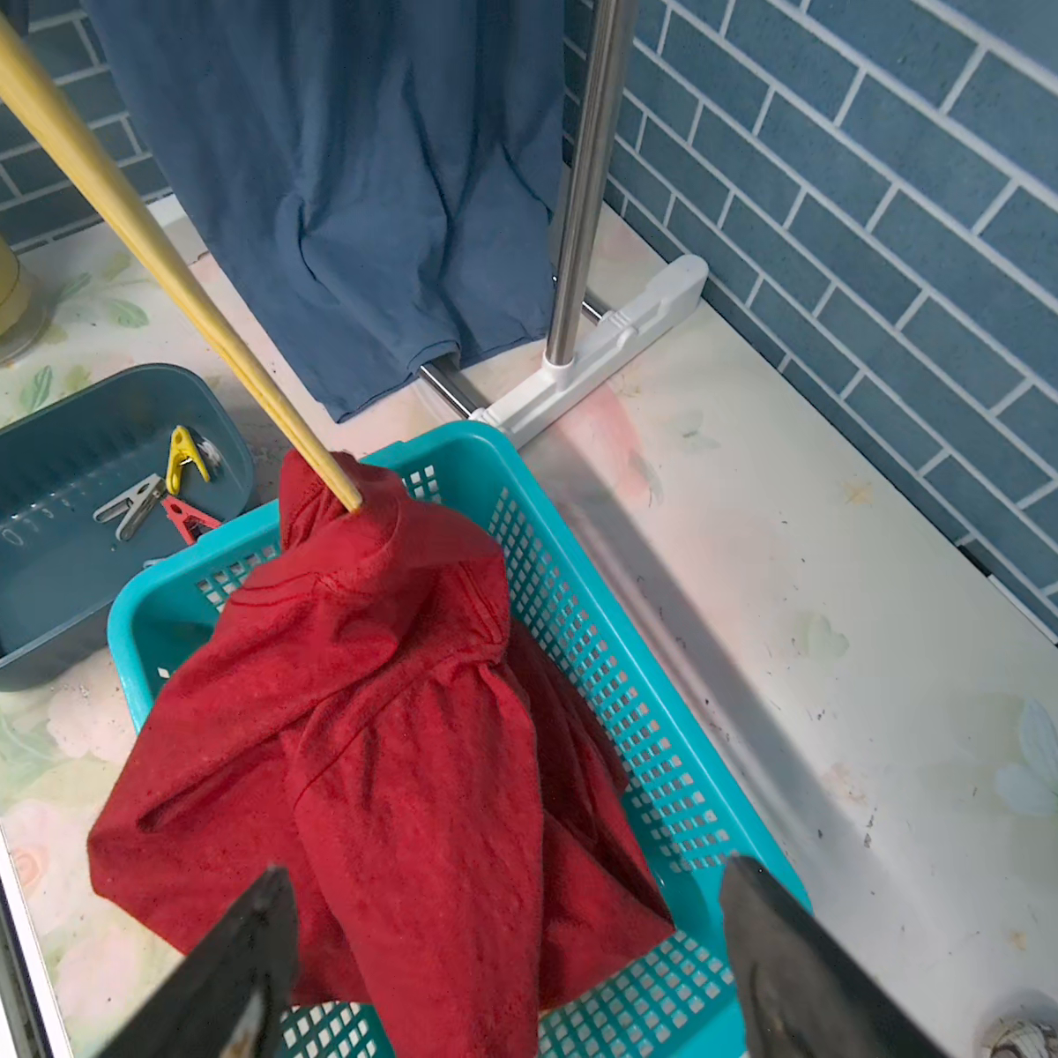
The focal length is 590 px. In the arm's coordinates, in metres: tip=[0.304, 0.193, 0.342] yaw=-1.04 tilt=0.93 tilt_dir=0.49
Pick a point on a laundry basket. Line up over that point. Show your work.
Laundry basket: at (666, 1008)
Going straight down, the gripper lands at: (471, 875)
Error right in the image ≈ 0.105 m
Error up in the image ≈ -0.057 m
Image right, in the arm's axes = (cos(yaw), sin(yaw)) = (cos(-1.04), sin(-1.04)) = (0.506, -0.862)
Image up, in the arm's axes = (-sin(yaw), cos(yaw)) = (0.862, 0.506)
Move = error right * image right + error up * image up = 0.105 * (0.506, -0.862) + (-0.057) * (0.862, 0.506) = (0.004, -0.119) m
Goal = tip + move = (0.304, 0.193) + (0.004, -0.119) = (0.308, 0.074) m
Distance to move = sqrt(0.004^2 + (-0.119)^2) = 0.119 m
Lined up to begin with (within 0.02 m)? 0.119 >= 0.02, so no
